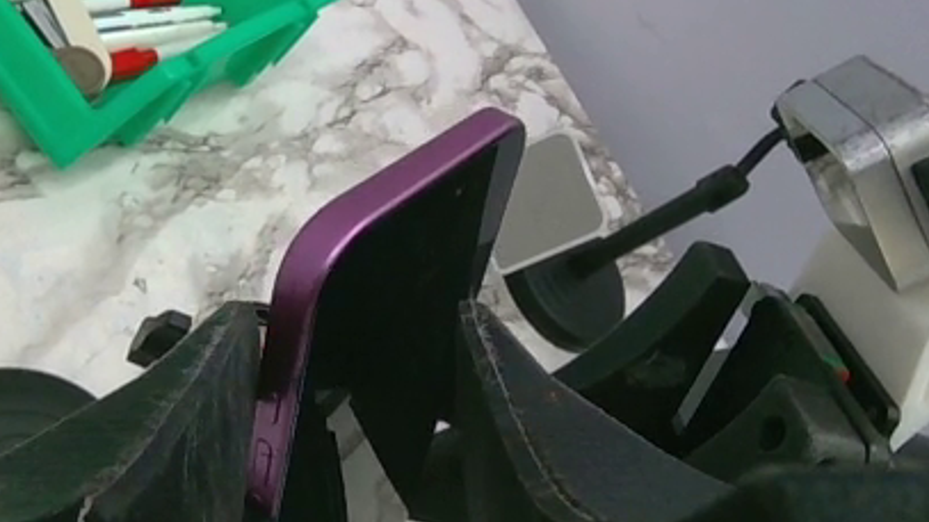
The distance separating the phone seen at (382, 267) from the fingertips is 10 millimeters.
